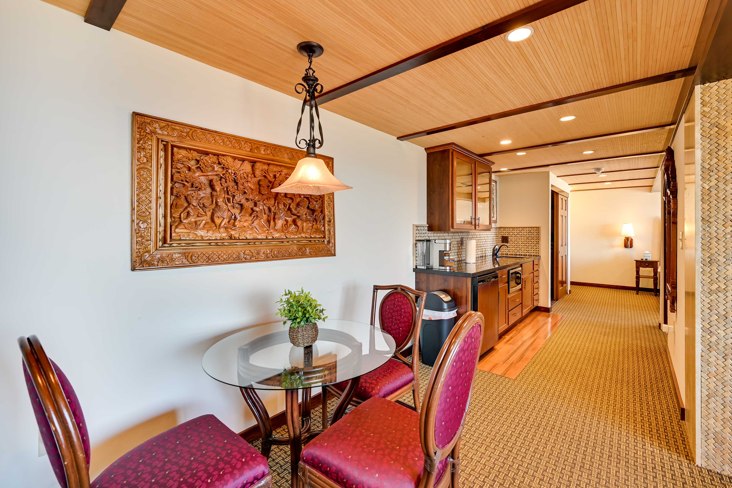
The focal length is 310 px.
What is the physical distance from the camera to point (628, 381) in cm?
289

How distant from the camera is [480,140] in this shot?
3.49 metres

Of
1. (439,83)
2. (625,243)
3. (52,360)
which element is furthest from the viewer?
(625,243)

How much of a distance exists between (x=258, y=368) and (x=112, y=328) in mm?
756

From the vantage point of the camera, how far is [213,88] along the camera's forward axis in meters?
1.93

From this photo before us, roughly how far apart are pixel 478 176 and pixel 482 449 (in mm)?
3243

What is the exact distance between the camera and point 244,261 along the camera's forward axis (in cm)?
203

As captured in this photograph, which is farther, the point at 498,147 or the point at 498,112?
the point at 498,147

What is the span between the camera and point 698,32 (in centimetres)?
157

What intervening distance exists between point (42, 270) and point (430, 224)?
10.8 feet

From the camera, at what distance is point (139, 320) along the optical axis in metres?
1.63

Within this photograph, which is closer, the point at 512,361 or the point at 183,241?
the point at 183,241

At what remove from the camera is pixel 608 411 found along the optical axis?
95.3 inches

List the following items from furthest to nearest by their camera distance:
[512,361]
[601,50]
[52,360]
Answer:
[512,361] > [601,50] > [52,360]

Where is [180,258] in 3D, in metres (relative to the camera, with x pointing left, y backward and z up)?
(1.04, -1.76, -0.08)

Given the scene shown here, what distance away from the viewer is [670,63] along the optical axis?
187 centimetres

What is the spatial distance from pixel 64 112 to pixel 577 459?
3.32 metres

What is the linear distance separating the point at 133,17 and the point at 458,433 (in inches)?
93.5

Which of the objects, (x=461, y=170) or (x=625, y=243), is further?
(x=625, y=243)

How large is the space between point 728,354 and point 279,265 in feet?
8.94

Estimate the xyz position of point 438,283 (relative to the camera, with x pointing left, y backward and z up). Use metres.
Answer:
(-0.82, -3.52, -0.45)

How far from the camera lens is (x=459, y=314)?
339 centimetres

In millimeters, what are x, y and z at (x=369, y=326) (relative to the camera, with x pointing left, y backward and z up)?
(-25, -2195, -579)
